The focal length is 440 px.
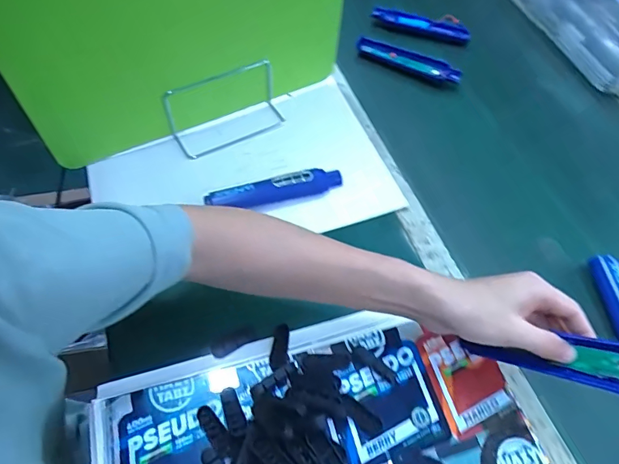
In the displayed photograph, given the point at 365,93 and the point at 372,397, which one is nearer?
the point at 372,397

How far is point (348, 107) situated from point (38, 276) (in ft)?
1.633

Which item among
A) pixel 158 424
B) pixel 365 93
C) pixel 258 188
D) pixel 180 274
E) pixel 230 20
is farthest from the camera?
pixel 365 93

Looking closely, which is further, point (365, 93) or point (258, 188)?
point (365, 93)

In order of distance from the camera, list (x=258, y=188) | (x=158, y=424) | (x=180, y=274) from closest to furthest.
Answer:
(x=180, y=274), (x=158, y=424), (x=258, y=188)

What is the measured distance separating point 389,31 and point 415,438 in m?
0.683

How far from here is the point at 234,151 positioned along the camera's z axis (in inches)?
23.61

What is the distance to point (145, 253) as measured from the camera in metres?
0.334

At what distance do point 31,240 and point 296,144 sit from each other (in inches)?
16.50

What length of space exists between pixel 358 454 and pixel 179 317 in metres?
0.228

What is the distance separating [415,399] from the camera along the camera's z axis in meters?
0.421

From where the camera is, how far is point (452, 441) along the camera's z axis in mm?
402

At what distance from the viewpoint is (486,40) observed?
0.804 metres

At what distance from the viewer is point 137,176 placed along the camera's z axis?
0.587 meters

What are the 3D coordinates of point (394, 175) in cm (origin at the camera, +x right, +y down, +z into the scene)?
(11.4, -7.6, 58.7)

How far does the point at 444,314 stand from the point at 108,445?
311 millimetres

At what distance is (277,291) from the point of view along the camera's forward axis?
38.6 cm

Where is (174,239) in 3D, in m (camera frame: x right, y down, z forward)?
(-0.109, 0.006, 0.352)

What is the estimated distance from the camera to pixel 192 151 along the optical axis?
0.583m

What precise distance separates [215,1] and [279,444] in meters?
0.397

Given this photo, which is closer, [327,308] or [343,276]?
[343,276]

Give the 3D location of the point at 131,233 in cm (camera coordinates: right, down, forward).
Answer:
(-13.6, 0.1, 33.3)

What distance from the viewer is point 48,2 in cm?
32.9
